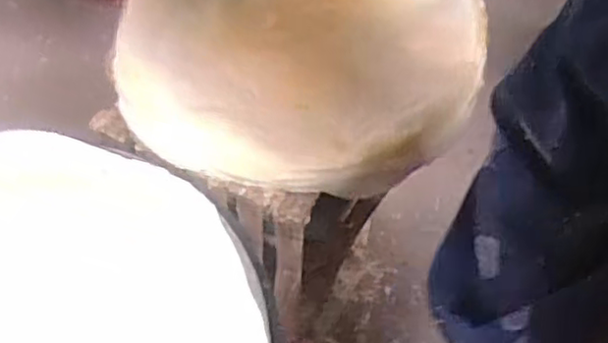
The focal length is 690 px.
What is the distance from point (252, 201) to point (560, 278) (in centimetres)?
34.6

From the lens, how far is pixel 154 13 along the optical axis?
0.755 m

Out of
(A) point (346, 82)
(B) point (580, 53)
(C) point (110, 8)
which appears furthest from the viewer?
(C) point (110, 8)

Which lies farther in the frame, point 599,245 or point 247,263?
point 247,263

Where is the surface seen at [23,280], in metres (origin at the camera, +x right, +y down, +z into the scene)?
(-0.208, 0.081, 0.513)

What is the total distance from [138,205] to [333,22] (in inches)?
13.57

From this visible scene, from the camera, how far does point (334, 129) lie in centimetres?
67.4

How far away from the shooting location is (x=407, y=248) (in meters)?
1.653

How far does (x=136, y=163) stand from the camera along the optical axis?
0.566m

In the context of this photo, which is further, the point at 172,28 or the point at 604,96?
the point at 172,28

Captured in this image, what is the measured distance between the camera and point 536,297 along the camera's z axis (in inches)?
16.19

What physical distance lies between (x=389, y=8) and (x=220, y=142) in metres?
0.274

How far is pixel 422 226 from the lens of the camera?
1.659 meters

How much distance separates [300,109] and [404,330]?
88.5 cm

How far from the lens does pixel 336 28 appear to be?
771 mm

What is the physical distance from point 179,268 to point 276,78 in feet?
0.868

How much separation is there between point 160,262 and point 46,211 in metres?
0.104

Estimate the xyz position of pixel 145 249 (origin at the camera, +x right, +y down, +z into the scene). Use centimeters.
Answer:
(-12.1, 5.9, 53.0)

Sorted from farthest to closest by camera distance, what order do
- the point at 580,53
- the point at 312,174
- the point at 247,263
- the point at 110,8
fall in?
the point at 110,8, the point at 312,174, the point at 247,263, the point at 580,53

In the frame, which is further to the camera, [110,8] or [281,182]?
[110,8]

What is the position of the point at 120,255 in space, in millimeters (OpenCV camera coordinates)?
(-139, 63, 525)

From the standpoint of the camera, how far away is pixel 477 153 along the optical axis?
1740 millimetres

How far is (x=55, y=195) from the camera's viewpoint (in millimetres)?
552
